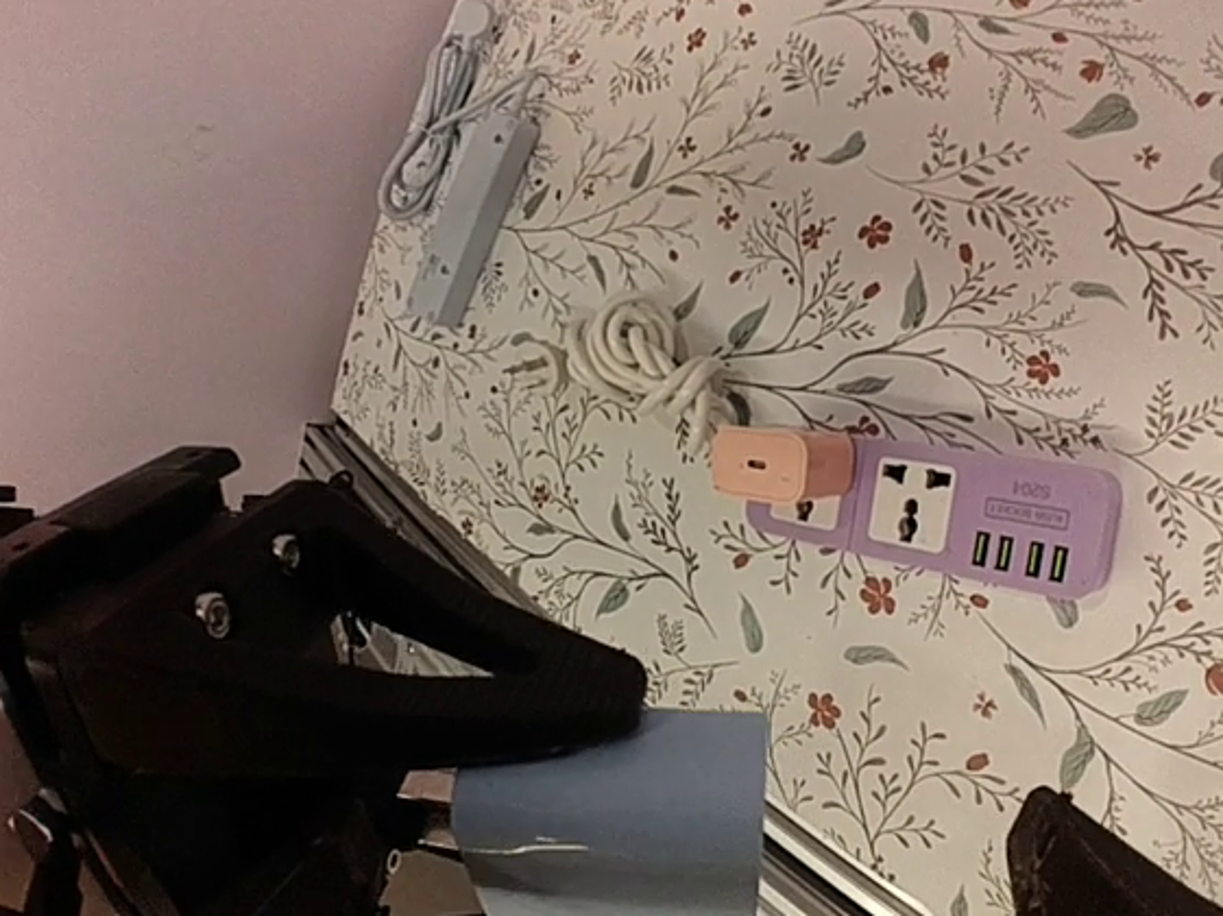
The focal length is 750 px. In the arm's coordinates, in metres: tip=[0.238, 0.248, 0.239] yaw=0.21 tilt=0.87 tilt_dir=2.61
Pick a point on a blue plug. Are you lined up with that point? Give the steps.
Blue plug: pixel (620, 829)
Where the gripper would land if lowered vertically: (694, 847)
Error right in the image ≈ -0.002 m
Error up in the image ≈ 0.006 m
Image right, in the arm's axes = (cos(yaw), sin(yaw)) = (cos(0.21), sin(0.21)) = (0.978, 0.208)
Image up, in the arm's axes = (-sin(yaw), cos(yaw)) = (-0.208, 0.978)
Move = error right × image right + error up × image up = -0.002 × (0.978, 0.208) + 0.006 × (-0.208, 0.978) = (-0.003, 0.005) m
Goal = tip + move = (0.238, 0.248) + (-0.003, 0.005) = (0.235, 0.253) m
Distance to move = √((-0.003)² + 0.005²) = 0.006 m
Lined up (within 0.02 m)? 0.006 < 0.02, so yes
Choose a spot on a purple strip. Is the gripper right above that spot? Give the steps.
Purple strip: pixel (966, 517)
Where the gripper would land if lowered vertically: (694, 847)
Error right in the image ≈ -0.033 m (measured in the arm's xy plane; from this camera angle, the point appears right of the landing spot)
Error up in the image ≈ 0.050 m
Image right, in the arm's axes = (cos(yaw), sin(yaw)) = (cos(0.21), sin(0.21)) = (0.978, 0.208)
Image up, in the arm's axes = (-sin(yaw), cos(yaw)) = (-0.208, 0.978)
Move = error right × image right + error up × image up = -0.033 × (0.978, 0.208) + 0.050 × (-0.208, 0.978) = (-0.043, 0.042) m
Goal = tip + move = (0.238, 0.248) + (-0.043, 0.042) = (0.195, 0.290) m
Distance to move = √((-0.043)² + 0.042²) = 0.060 m
Lined up (within 0.02 m)? 0.060 ≥ 0.02, so no
